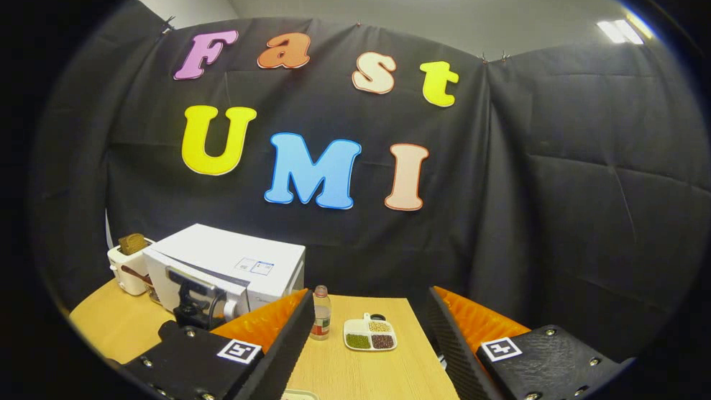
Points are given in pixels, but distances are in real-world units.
The estimated distance from point 237,78 to point 512,316 is 1.51 m.
The range from the camera to point 541,257 is 0.57 m.
A straight line from point 464,333 to point 304,207 would be 0.83 m long.
Measured from the camera, point 464,333 is 0.09 m away.
The actual distance between point 251,293 and point 309,157 is close to 0.60 m.
The photo places point 237,78 at a depth of 0.74 m.
The z-distance from the camera to point 304,207 is 0.88 m.
Judging by eye, point 512,316 is 0.60 m from the camera.
